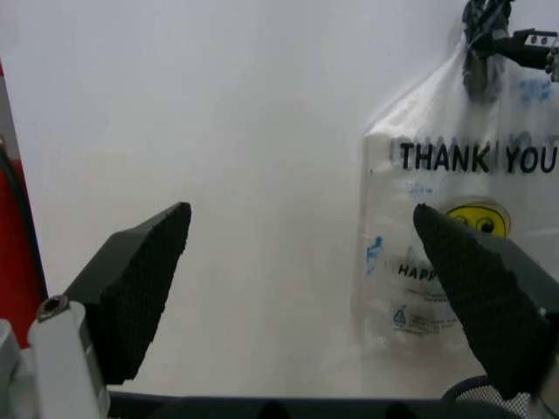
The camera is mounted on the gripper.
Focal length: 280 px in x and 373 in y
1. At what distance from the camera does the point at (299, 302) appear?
Looks like 52.9 cm.
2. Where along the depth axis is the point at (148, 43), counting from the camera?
The camera is 46.6 cm from the point at (148, 43).
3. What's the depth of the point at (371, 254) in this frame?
About 47.5 cm.
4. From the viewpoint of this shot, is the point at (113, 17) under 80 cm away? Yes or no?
Yes.
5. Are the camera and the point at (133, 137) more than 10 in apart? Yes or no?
Yes.
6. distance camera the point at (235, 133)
About 48.1 cm.
